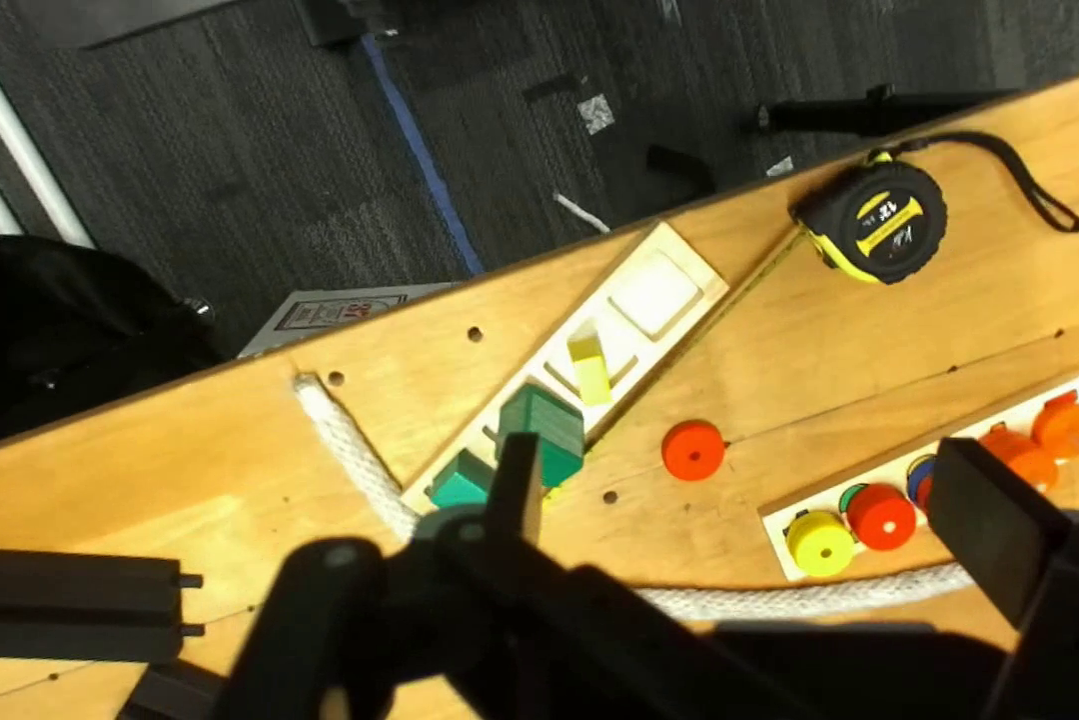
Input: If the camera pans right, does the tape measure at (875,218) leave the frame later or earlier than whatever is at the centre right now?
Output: Later
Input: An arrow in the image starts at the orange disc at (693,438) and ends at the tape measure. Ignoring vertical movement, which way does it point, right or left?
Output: Right
